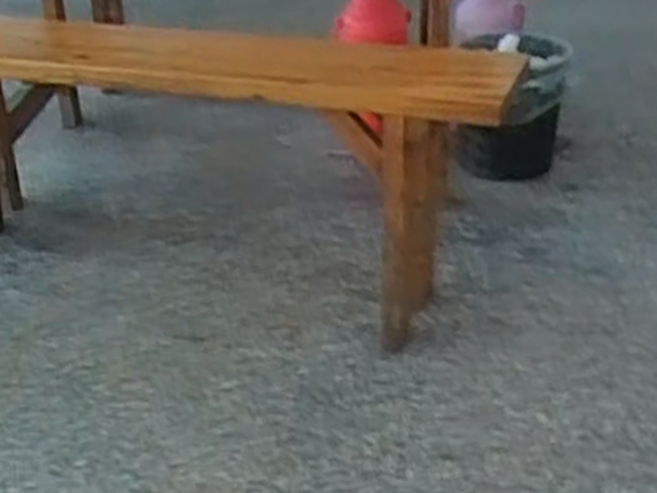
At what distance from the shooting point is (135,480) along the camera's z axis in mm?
1392

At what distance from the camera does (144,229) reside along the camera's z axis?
2.045m

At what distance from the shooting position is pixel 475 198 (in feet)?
7.017

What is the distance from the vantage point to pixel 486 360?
64.61 inches

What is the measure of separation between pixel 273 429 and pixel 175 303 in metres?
0.396

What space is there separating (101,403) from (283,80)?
1.855 ft

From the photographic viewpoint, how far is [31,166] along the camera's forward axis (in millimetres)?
2287

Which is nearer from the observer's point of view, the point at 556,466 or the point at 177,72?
the point at 556,466

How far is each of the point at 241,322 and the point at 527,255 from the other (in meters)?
0.560

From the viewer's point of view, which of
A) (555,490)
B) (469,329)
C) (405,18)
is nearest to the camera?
(555,490)

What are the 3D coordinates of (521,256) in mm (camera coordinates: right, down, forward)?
(352, 19, 1931)

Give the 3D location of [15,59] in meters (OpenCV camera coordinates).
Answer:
(-0.509, -0.304, 1.631)

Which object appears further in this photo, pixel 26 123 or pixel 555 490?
pixel 26 123

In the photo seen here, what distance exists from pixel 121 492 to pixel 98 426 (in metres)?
0.156

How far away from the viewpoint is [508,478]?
55.05 inches

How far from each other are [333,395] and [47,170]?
1.047 meters

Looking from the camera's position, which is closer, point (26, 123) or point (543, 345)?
point (543, 345)

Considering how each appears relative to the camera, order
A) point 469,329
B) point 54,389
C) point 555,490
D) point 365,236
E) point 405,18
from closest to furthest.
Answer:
point 555,490
point 54,389
point 469,329
point 365,236
point 405,18

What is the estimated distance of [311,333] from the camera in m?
1.713

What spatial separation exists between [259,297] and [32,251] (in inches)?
19.52

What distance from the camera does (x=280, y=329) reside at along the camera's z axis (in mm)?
1719

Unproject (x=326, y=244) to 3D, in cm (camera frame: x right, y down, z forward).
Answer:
(-0.5, -0.4, 199.7)

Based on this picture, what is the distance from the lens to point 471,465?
142.8cm
